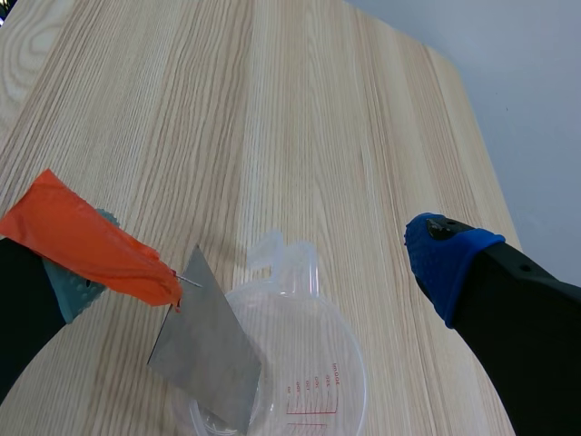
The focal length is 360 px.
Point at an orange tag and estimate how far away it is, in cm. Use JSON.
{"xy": [51, 222], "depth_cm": 7.7}
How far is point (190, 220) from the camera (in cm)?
27.4
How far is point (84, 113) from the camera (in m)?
0.28
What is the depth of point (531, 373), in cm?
6.9
